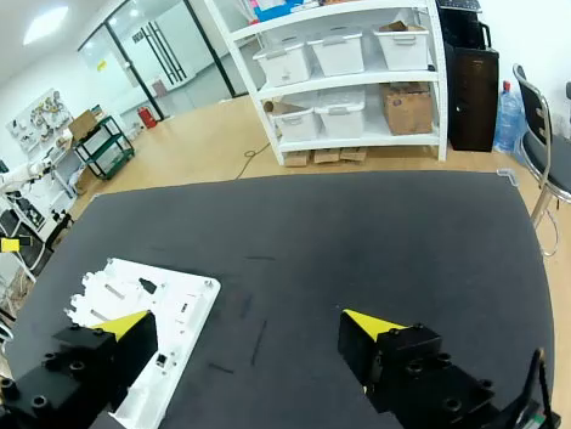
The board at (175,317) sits 12.5 inches from the camera.
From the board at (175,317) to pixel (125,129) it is 160.1 inches.
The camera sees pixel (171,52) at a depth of 102.6 inches.
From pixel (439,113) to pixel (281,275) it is 51.8 inches.
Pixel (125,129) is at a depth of 130.1 inches.
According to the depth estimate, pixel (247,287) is 13.1 inches from the camera.
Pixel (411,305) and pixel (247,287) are 8.3 inches apart.
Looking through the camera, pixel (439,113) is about 44.4 inches away.
